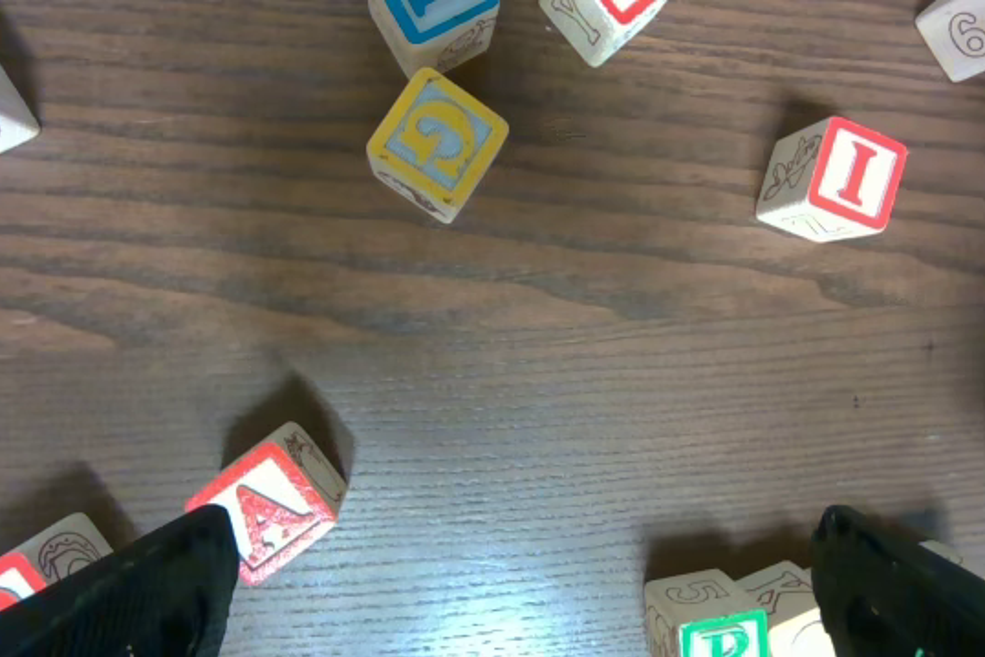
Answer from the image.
| TCP lateral offset to the block located at (x=438, y=138) | 22mm left |
| wrist-cam fingertip alignment to the big red-framed cube located at (x=8, y=579) | 130mm left / 52mm down |
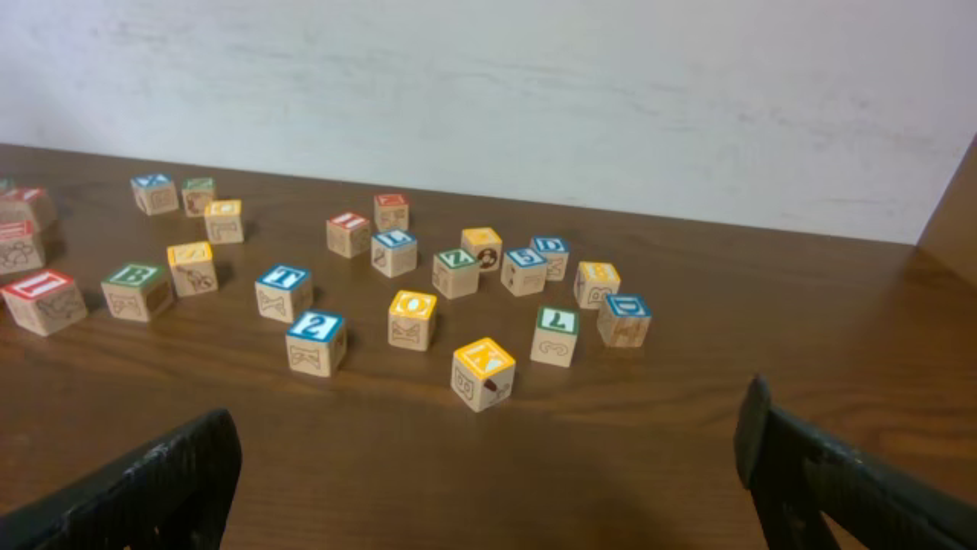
| TCP lateral offset to the big red-framed cube located at (x=347, y=228) | 126mm left |
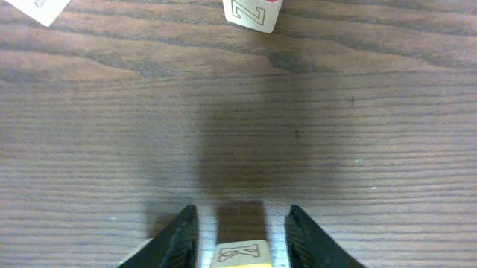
| TCP lateral offset to the wooden cube located at (x=244, y=254) | 3mm right |
